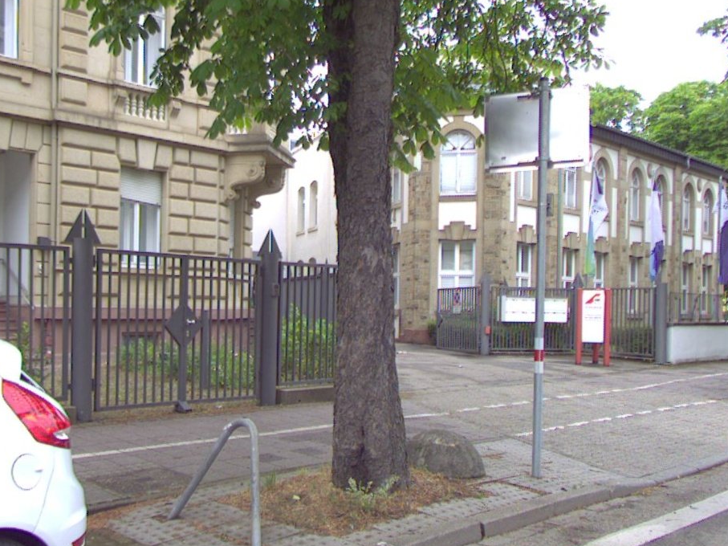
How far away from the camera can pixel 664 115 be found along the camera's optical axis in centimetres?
5071

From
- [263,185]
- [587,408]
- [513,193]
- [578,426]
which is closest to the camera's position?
[578,426]

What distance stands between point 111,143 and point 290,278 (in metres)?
6.28

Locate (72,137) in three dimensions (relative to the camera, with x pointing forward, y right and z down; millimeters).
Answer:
(14788, -5592, -2517)

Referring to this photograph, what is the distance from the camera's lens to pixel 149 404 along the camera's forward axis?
9.45 metres

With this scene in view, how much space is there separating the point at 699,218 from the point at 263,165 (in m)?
26.5

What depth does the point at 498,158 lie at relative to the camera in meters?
7.73

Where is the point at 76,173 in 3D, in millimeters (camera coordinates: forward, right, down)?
(14867, -5556, -1862)

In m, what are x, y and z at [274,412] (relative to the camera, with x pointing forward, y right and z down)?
(10.19, -1.16, 1.73)

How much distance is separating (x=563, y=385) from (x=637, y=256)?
21623 millimetres

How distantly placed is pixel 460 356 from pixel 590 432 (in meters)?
10.7

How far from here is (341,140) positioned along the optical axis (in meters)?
6.26

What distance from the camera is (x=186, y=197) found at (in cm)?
1690

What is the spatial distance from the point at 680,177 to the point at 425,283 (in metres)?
16.3

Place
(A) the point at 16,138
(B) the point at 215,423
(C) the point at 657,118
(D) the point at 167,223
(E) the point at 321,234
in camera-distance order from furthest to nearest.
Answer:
1. (C) the point at 657,118
2. (E) the point at 321,234
3. (D) the point at 167,223
4. (A) the point at 16,138
5. (B) the point at 215,423

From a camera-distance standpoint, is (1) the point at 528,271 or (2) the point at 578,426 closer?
(2) the point at 578,426

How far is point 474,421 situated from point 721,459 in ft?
9.22

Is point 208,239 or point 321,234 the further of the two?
point 321,234

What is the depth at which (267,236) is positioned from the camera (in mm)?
11068

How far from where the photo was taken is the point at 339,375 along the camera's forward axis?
6.17 meters

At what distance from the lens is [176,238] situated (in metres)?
16.6

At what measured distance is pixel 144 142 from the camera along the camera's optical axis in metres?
16.0

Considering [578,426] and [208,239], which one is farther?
[208,239]
